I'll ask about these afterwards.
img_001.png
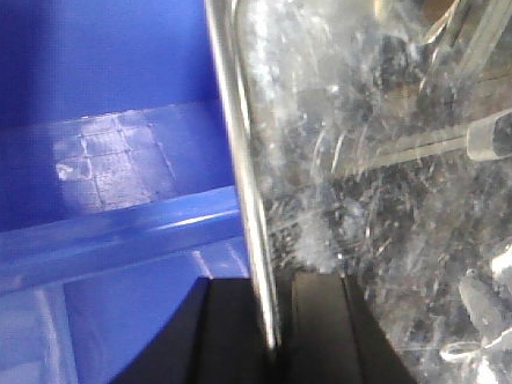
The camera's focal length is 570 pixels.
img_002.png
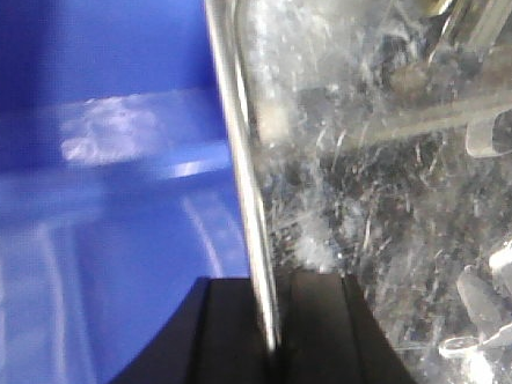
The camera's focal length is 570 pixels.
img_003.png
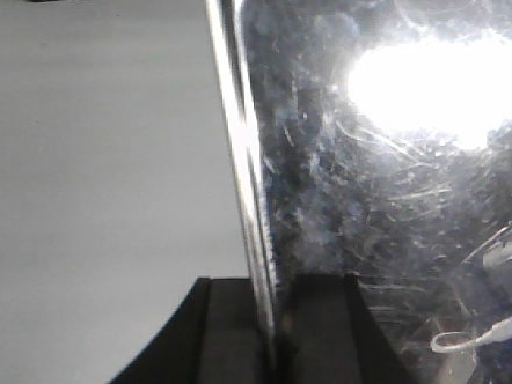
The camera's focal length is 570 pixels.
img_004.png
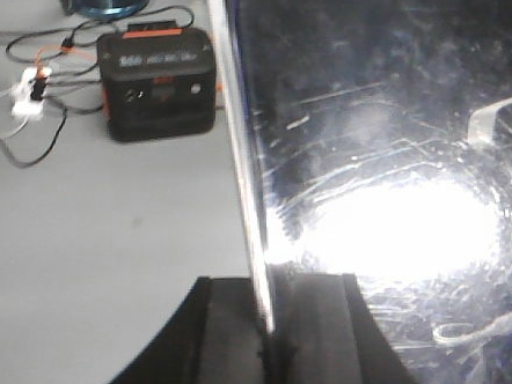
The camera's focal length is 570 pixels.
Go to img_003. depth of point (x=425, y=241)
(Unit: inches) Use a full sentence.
Point (x=425, y=241) has a depth from the camera of 6.9 inches.

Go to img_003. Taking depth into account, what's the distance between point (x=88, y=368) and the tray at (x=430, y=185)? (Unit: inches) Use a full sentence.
The distance from point (x=88, y=368) to the tray at (x=430, y=185) is 49.3 inches.

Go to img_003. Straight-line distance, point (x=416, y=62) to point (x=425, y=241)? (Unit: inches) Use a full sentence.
The straight-line distance between point (x=416, y=62) and point (x=425, y=241) is 2.2 inches.

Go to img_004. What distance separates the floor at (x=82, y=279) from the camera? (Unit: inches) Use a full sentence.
In camera coordinates, the floor at (x=82, y=279) has a depth of 56.8 inches.

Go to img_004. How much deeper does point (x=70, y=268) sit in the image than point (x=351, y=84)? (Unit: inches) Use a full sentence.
Taking point (x=351, y=84) as the reference, point (x=70, y=268) is farther away by 49.6 inches.

